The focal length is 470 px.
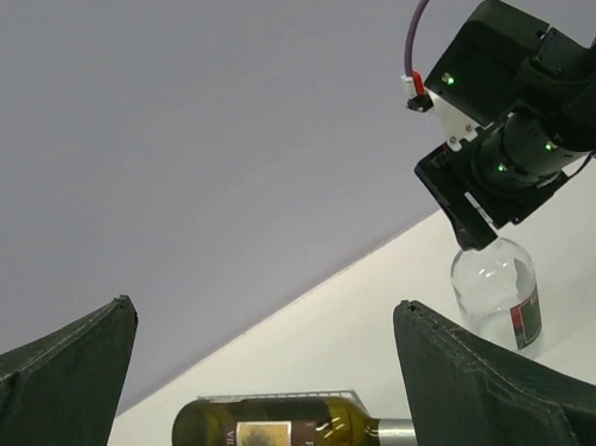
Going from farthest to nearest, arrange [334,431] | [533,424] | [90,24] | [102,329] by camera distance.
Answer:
[90,24]
[334,431]
[102,329]
[533,424]

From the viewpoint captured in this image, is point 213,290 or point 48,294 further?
point 213,290

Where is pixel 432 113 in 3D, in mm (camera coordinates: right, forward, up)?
(225, 793, 182)

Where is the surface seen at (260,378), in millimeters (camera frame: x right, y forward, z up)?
(-60, 731, -251)

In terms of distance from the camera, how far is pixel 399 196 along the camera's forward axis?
0.84 m

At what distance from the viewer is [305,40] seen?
0.67 metres

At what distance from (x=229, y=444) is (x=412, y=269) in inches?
17.73

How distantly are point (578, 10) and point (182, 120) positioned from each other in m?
0.70

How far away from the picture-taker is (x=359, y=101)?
0.74 metres

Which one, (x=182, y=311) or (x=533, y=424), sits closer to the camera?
(x=533, y=424)

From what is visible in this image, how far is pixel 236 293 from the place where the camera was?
2.607 feet

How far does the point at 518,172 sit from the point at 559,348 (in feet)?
1.04

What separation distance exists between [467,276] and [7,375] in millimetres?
513

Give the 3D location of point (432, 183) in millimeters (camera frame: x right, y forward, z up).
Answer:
(125, 437, 36)

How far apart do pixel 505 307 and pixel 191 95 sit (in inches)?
18.73

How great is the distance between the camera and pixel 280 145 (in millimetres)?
716

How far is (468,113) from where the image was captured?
13.83 inches

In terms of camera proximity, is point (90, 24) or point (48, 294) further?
point (48, 294)

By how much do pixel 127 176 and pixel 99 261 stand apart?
0.457 feet

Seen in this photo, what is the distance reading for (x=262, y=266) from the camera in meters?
0.79

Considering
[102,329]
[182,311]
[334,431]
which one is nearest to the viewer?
[102,329]

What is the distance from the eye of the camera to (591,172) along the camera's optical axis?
2.615 ft

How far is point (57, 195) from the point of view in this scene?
0.62 metres
